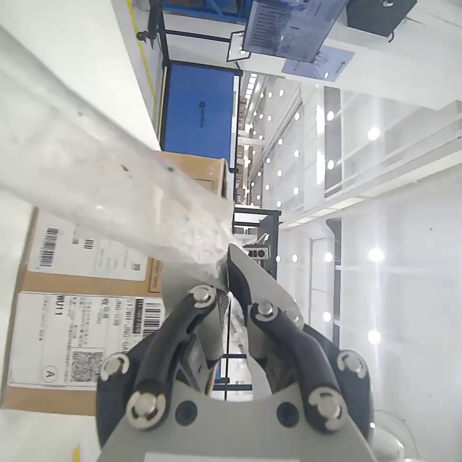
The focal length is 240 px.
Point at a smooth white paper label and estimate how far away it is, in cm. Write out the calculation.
Position in the image: (63, 334)
Opposite edges: (84, 389), (88, 295)
Size in pixels = sqrt((88 - 84)^2 + (389 - 295)^2) = 94 px
Actual size ≈ 7.5 cm
Depth = focal length * actual size / size in pixels = 240 * 7.5 / 94 = 19.1 cm
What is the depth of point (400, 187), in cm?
459.3
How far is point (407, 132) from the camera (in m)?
4.099
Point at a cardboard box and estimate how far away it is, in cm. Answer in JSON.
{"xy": [87, 298], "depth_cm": 19.4}
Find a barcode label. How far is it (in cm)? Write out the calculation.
Position in the image: (47, 251)
Opposite edges: (44, 266), (51, 227)
Size in pixels = sqrt((51 - 44)^2 + (266 - 227)^2) = 40 px
Actual size ≈ 3.3 cm
Depth = focal length * actual size / size in pixels = 240 * 3.3 / 40 = 19.8 cm
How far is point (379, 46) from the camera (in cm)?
270.5
